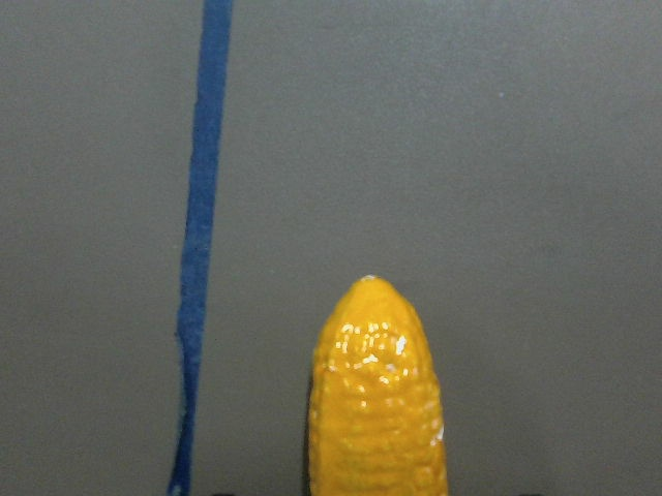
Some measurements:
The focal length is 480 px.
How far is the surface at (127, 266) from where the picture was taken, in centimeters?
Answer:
16.7 cm
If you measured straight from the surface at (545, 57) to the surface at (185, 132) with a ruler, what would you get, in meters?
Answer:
0.122 m
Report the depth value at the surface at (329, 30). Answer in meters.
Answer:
0.159 m
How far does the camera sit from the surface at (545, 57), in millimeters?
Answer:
155 mm
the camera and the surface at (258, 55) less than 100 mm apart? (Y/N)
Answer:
N
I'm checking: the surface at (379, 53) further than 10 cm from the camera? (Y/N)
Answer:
Y
